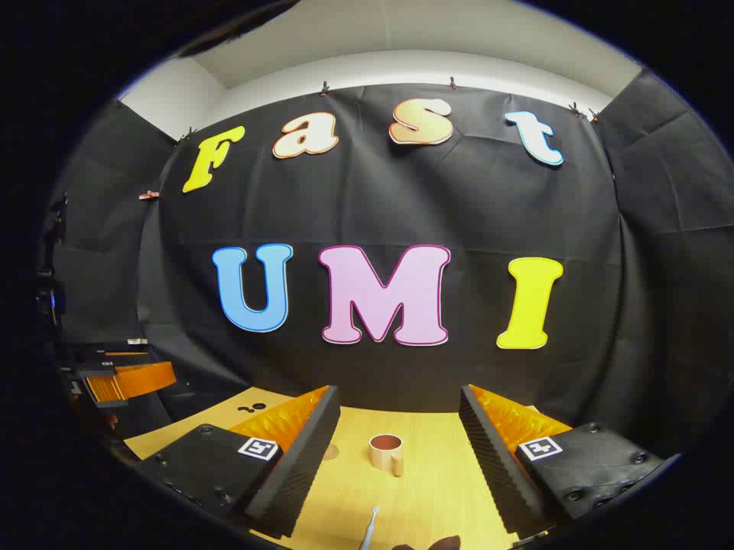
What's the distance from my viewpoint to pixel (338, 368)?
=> Approximately 715 millimeters.
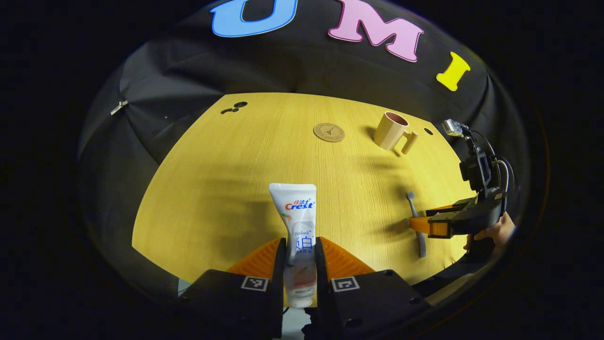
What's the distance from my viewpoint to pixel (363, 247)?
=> Approximately 219 millimeters.
